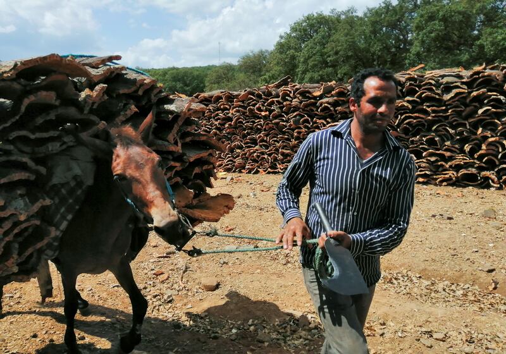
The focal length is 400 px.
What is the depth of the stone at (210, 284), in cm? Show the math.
Endpoints: (201, 284), (219, 284)
Physical size: about 23.1 cm
Apparent size = 219 - 201 = 18 px
Depth = focal length * physical size / apparent size = 400 * 23.1 / 18 = 513.3 cm
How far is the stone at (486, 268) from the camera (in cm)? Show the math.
Endpoints: (481, 266), (495, 270)
Physical size: about 20.3 cm
Apparent size = sqrt((495 - 481)^2 + (270 - 266)^2) = 15 px
Depth = focal length * physical size / apparent size = 400 * 20.3 / 15 = 541.3 cm
